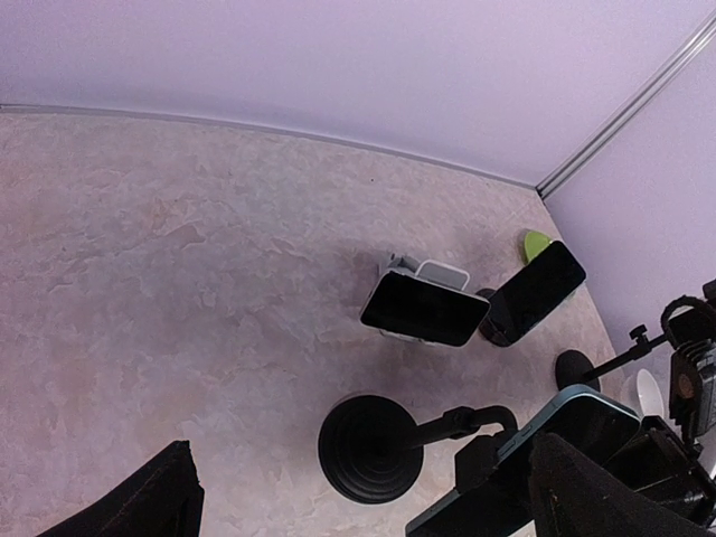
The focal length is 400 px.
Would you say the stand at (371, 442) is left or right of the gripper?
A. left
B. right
B. right
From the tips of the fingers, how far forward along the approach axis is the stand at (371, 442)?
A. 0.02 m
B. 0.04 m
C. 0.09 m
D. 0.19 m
D. 0.19 m
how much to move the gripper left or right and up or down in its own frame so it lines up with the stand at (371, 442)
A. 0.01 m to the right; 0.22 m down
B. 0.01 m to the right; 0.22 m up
A. 0.01 m to the right; 0.22 m down
